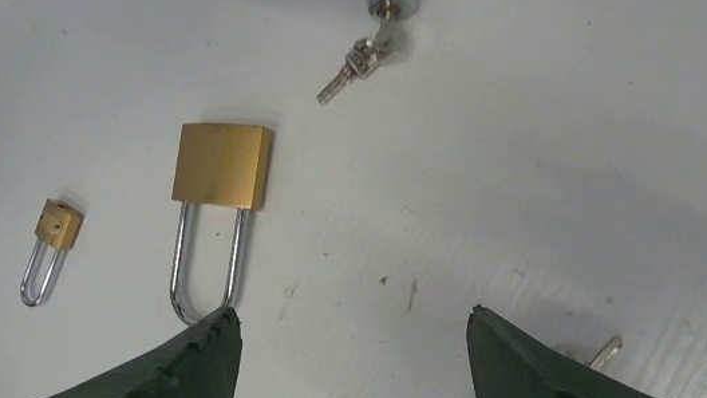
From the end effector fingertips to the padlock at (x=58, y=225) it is 27.5 cm.
